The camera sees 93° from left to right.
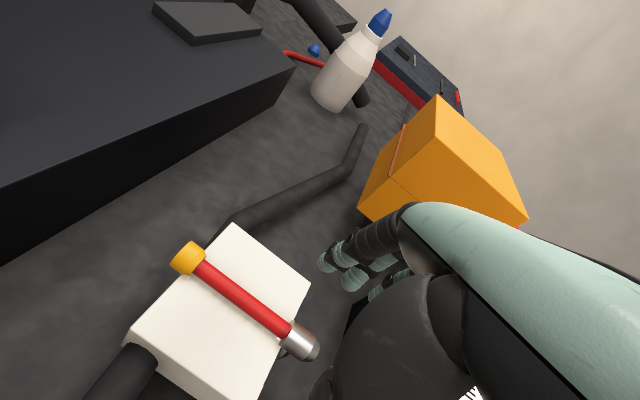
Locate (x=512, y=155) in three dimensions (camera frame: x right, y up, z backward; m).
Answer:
(1.775, 0.410, -2.784)

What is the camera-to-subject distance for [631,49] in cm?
217.0

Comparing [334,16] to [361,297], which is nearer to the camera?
[361,297]

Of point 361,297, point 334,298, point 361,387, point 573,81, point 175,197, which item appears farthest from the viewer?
point 573,81

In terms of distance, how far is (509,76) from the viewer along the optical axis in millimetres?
2483

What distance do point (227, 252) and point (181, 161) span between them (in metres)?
0.22

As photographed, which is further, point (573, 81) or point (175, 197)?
point (573, 81)

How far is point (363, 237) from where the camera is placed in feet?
0.49

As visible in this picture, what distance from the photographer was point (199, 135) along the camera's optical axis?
48.2cm

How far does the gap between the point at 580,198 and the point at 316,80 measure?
3.08 meters

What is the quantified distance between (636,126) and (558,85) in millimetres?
684

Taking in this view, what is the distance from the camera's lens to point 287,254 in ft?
1.64

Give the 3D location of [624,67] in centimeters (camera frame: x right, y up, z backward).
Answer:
(225.0, 97.9, -223.2)

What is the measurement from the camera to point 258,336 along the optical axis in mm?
313

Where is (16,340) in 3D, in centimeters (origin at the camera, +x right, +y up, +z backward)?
(-26.8, -12.4, -26.7)

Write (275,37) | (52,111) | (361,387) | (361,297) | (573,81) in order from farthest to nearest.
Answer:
(573,81), (275,37), (361,297), (52,111), (361,387)

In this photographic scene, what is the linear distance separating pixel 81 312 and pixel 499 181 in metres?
0.57

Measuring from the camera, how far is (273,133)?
2.261ft

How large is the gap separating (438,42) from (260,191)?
2.60 meters

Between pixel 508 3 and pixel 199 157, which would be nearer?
pixel 199 157

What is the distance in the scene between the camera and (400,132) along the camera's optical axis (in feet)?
2.21

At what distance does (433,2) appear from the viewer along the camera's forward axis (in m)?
2.39

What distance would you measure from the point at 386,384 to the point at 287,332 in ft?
0.89
